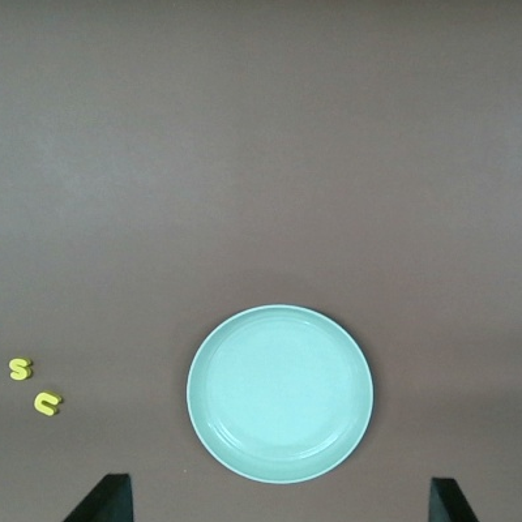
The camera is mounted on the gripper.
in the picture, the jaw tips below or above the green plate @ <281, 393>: below
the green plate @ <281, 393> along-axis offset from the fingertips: 39 cm
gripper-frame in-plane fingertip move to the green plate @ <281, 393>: left: 3 cm, down: 8 cm
